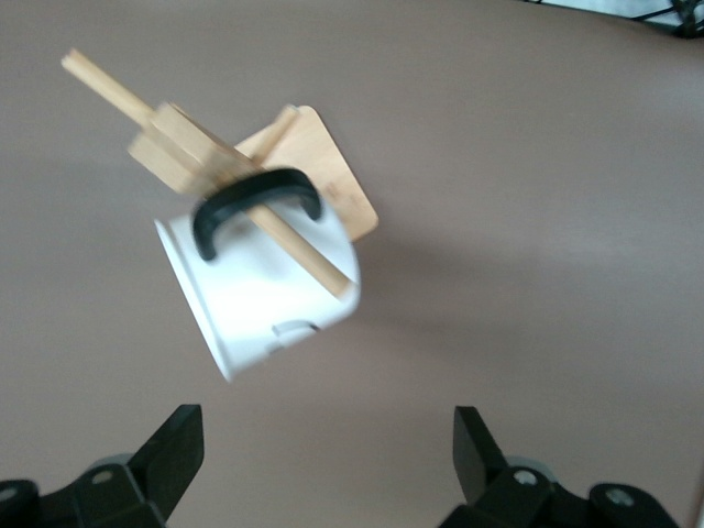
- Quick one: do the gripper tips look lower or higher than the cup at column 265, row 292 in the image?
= lower
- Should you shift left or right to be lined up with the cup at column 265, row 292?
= left
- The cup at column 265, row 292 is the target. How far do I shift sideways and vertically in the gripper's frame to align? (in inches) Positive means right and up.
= -1.4, 1.8
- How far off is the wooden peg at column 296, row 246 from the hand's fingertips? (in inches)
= 3.0
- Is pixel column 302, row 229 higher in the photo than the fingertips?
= yes
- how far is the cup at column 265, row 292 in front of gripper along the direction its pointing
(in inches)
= 2.2
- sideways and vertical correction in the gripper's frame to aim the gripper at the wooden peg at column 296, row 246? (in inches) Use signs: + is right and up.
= -0.6, 2.7
